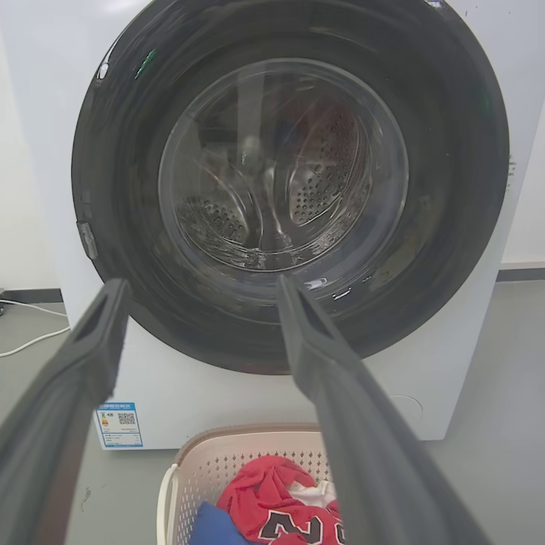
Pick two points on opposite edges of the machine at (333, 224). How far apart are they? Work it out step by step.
Physical size ≈ 59.5 cm
Edge pixels: (48, 224), (509, 224)
Apparent size = 509 − 48 = 461 px
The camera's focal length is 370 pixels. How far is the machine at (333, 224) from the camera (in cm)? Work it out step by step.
Depth = focal length × physical size ÷ apparent size = 370 × 59.5 ÷ 461 = 47.8 cm
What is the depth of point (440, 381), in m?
0.583
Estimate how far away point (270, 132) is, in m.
0.454
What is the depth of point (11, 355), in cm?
97.6
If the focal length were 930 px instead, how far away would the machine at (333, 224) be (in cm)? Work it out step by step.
Depth = focal length × physical size ÷ apparent size = 930 × 59.5 ÷ 461 = 120.0 cm
